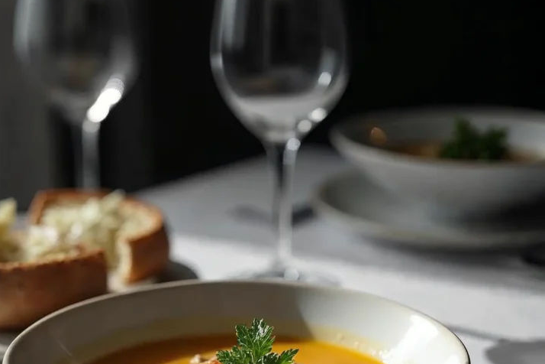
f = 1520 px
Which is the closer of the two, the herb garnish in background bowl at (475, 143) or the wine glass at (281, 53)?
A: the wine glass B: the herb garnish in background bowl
A
